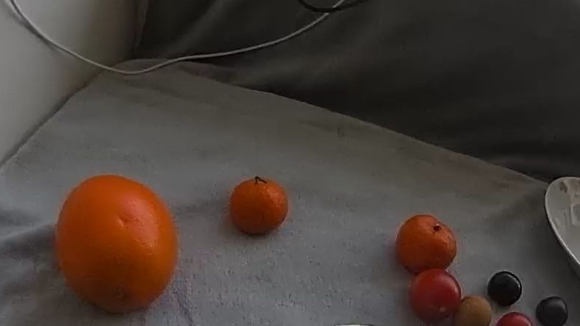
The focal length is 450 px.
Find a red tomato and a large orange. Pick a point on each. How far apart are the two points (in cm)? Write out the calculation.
Red tomato: at (437, 293), depth ≈ 25.7 cm
Large orange: at (116, 233), depth ≈ 19.0 cm
Difference in the image plane ≈ 16.4 cm
Depth difference = 25.7 - 19.0 = 6.7 cm
Straight-line distance = √(difference in the image plane² + depth difference²) = √(16.4² + 6.7²) = 17.7 cm
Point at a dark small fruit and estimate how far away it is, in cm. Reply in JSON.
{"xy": [502, 287], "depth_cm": 28.8}
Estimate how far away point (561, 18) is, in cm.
36.5
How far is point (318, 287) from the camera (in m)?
0.264
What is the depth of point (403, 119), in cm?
44.9
